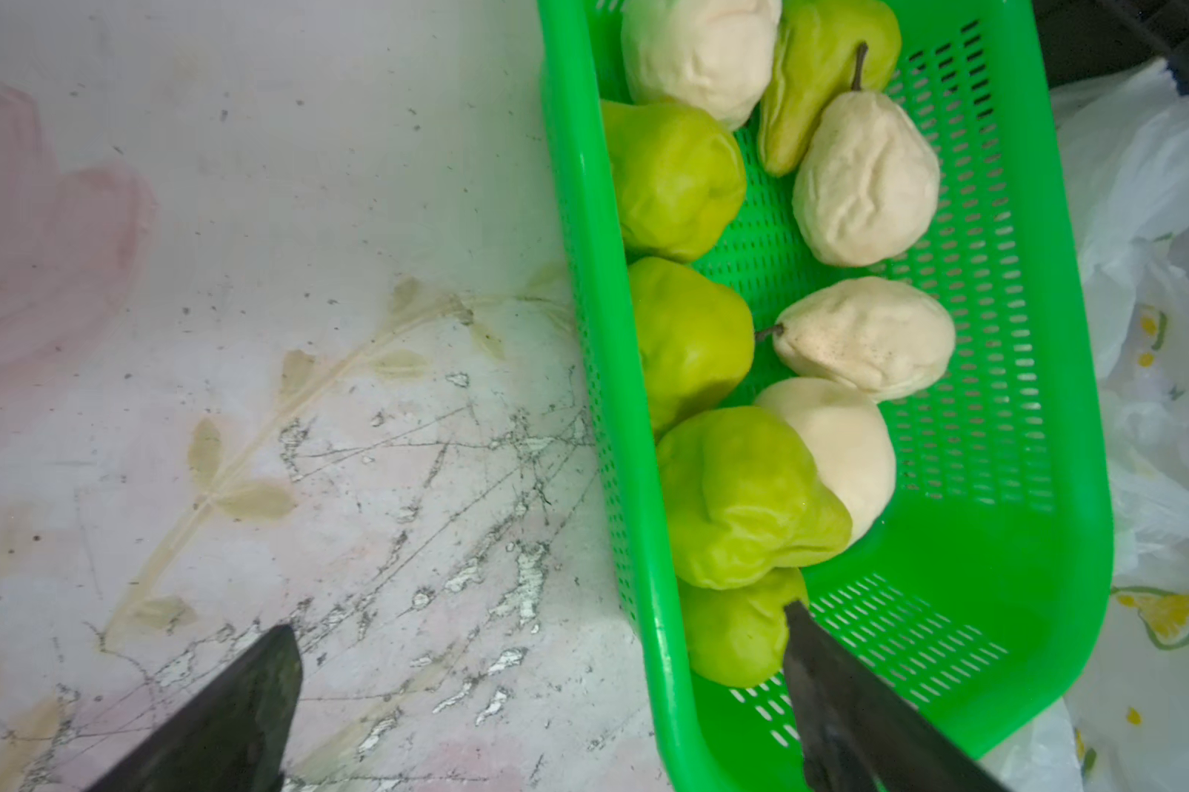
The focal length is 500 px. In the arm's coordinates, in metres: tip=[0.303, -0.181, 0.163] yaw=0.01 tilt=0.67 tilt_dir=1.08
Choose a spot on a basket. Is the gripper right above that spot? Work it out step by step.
Basket: pixel (965, 599)
Spot straight below the gripper: (431, 520)
Error right in the image: about 0.280 m
Error up in the image: about -0.049 m
Image right, in the arm's axes = (cos(yaw), sin(yaw)) = (cos(0.01), sin(0.01)) = (1.000, 0.010)
Image up, in the arm's axes = (-sin(yaw), cos(yaw)) = (-0.010, 1.000)
Move = error right * image right + error up * image up = 0.280 * (1.000, 0.010) + (-0.049) * (-0.010, 1.000) = (0.280, -0.046) m
New position = tip + move = (0.303, -0.181) + (0.280, -0.046) = (0.583, -0.227) m
Distance to move = sqrt(0.280^2 + (-0.046)^2) = 0.284 m
Lined up (within 0.02 m)? 0.284 >= 0.02, so no
